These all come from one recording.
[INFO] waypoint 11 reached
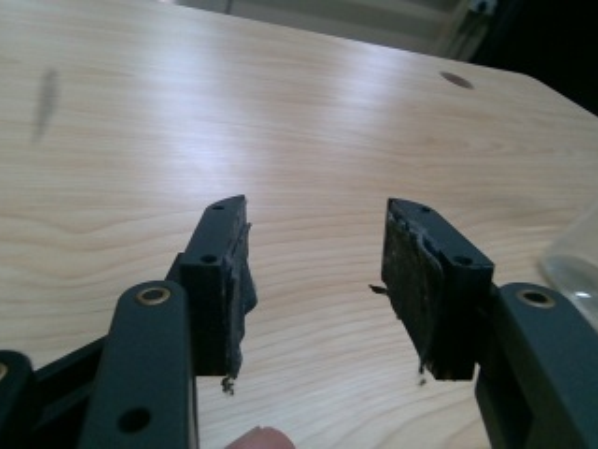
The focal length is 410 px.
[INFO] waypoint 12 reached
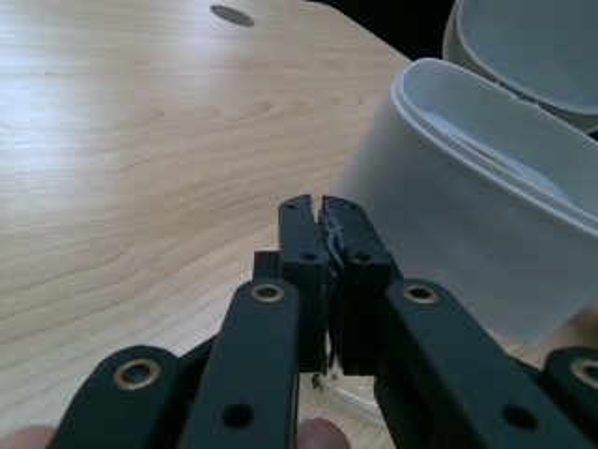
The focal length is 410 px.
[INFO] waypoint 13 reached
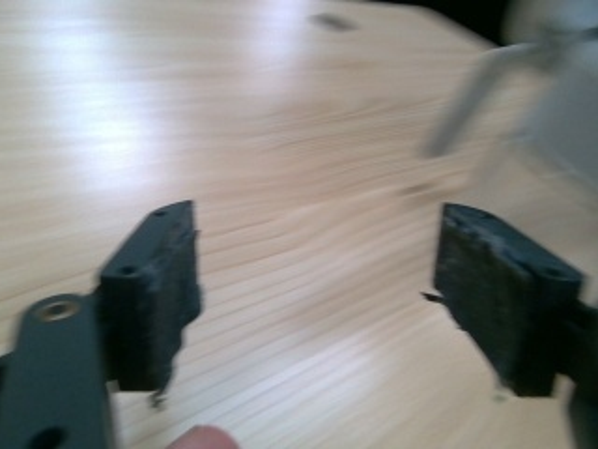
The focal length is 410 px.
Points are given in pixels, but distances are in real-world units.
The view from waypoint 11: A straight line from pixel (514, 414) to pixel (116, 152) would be 21.2 cm long.
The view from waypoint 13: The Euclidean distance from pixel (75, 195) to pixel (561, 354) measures 17.8 cm.
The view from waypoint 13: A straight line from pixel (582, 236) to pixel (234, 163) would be 24.9 cm long.
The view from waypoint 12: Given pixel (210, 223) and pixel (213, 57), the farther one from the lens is pixel (213, 57).
